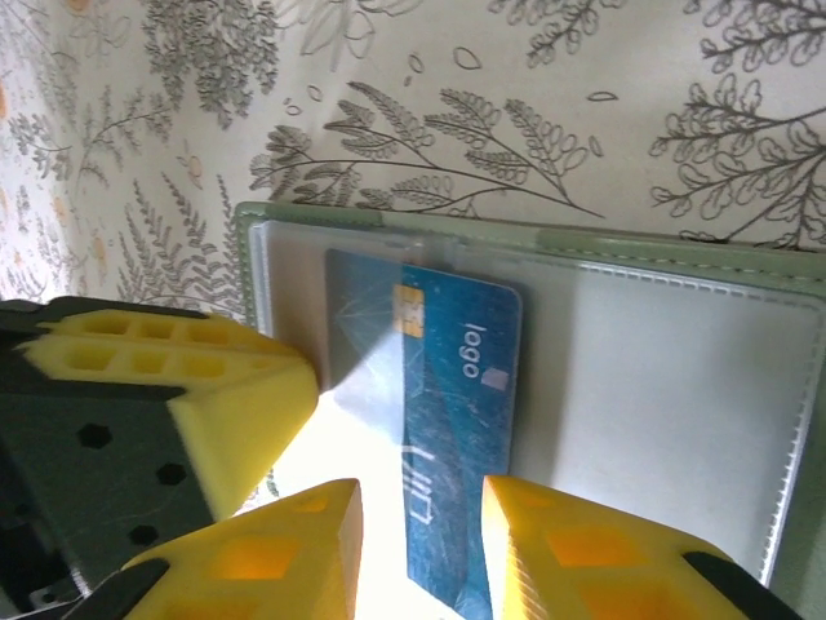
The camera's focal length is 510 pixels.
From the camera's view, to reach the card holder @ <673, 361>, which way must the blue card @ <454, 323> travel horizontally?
Right

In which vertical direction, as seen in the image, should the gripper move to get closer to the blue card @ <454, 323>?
Up

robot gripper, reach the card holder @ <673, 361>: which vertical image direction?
Up

